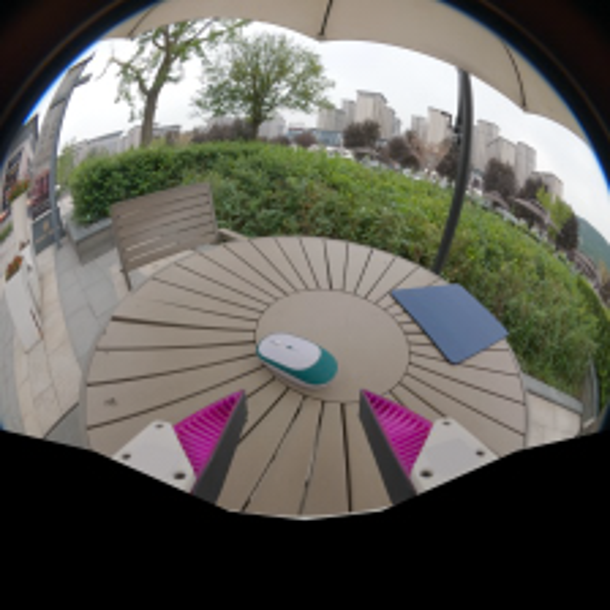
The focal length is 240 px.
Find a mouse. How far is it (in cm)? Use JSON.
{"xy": [300, 360], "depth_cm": 27.5}
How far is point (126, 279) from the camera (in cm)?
72.2
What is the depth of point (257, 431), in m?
0.220
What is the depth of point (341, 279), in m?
0.493
